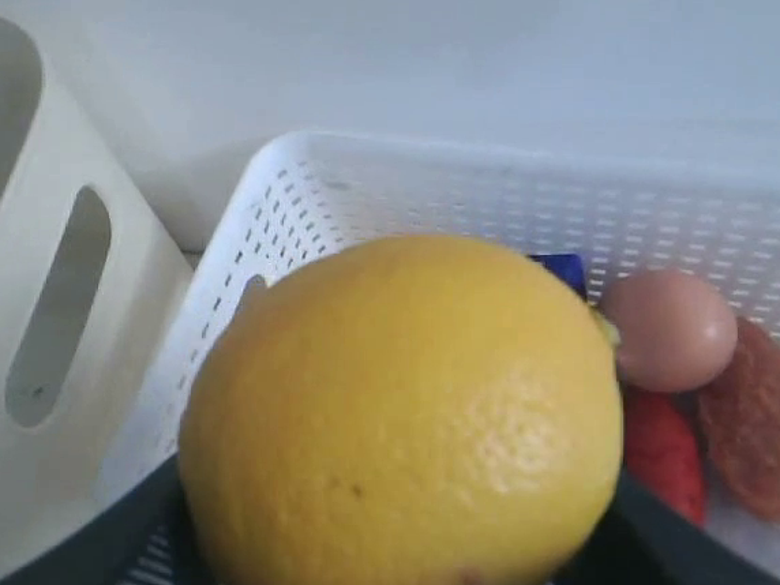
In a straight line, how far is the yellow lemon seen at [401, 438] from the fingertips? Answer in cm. Close to 4.8 cm.
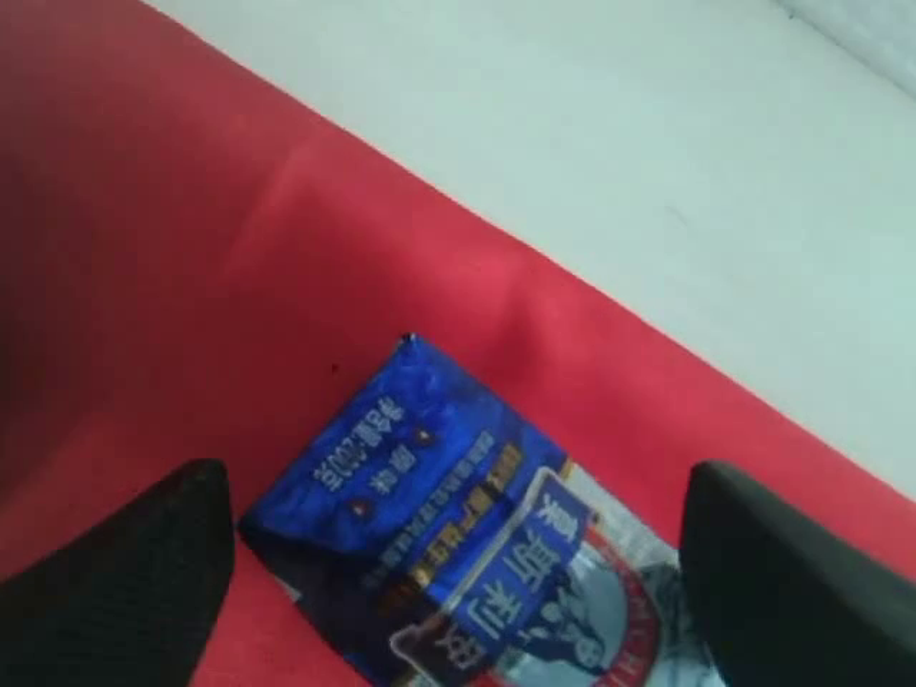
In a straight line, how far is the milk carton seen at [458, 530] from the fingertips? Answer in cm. Close to 0.5 cm.
